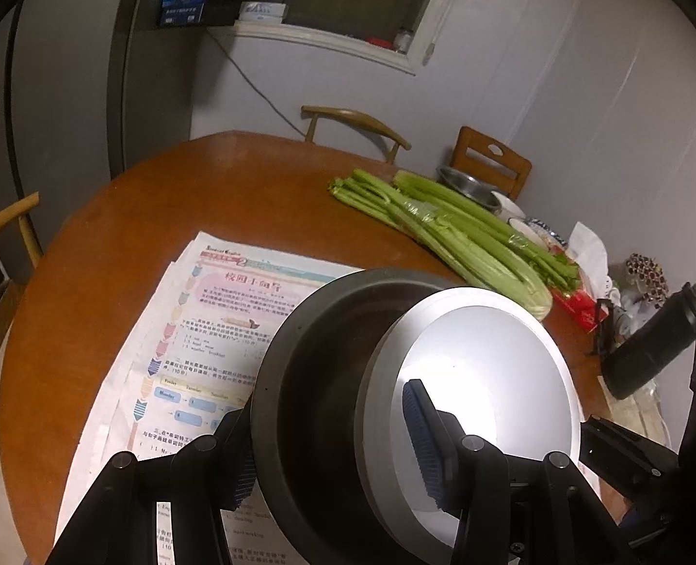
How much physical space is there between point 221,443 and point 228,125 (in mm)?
1435

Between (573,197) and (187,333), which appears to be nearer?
(187,333)

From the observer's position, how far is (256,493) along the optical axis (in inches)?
6.58

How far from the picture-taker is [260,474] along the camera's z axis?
77 millimetres

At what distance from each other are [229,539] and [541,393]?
8.44 inches

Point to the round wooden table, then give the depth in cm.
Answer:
(155, 208), 34.1 cm

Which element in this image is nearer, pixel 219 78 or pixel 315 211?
pixel 315 211

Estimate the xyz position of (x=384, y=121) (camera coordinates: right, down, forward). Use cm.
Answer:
(17.0, -75.1, 124.1)

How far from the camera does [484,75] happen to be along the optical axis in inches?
41.61

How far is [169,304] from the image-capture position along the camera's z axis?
0.25 m

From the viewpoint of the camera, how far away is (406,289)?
0.457ft

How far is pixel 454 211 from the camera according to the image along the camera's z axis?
52.9 centimetres

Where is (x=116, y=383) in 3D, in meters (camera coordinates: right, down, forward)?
(-0.190, 0.078, 0.180)

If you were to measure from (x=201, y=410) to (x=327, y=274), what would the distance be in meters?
0.21

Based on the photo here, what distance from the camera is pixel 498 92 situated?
1113 millimetres

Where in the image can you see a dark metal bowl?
(310, 412)

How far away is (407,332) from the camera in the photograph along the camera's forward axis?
3.85 inches

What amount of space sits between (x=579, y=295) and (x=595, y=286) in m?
0.06

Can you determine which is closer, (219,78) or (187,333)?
(187,333)
